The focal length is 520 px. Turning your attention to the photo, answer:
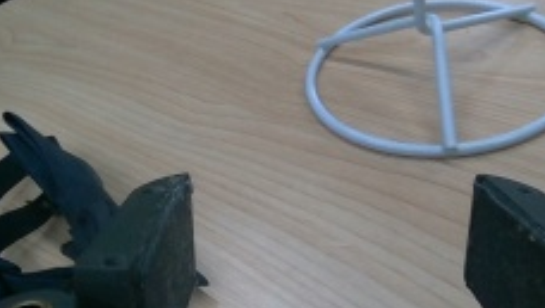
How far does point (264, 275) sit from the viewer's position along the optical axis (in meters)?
0.20

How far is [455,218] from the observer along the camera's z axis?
0.20 metres

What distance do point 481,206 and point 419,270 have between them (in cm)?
9.4

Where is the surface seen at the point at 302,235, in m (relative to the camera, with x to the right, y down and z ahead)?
(0.012, 0.033, 0.207)

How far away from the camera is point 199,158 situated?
257mm

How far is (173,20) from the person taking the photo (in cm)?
38.0

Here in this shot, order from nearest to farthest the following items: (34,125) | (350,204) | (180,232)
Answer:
1. (180,232)
2. (350,204)
3. (34,125)

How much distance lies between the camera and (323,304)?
181 mm

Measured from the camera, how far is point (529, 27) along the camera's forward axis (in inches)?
11.01

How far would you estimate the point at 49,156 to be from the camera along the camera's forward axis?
21.8 centimetres

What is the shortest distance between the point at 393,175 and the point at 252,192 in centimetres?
6.2

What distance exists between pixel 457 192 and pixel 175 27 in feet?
0.79

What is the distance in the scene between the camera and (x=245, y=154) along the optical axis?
253mm

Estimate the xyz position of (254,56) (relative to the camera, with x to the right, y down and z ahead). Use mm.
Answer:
(-10, -59, 319)

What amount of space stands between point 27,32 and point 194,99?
0.21 m

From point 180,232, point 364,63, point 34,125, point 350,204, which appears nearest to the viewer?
point 180,232

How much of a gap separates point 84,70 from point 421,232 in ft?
0.84

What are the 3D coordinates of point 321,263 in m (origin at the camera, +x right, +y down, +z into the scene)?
(0.019, 0.042, 0.195)

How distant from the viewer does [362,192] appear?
0.713 feet

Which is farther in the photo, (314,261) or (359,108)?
(359,108)

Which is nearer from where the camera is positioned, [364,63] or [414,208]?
[414,208]

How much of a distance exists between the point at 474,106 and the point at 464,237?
79mm
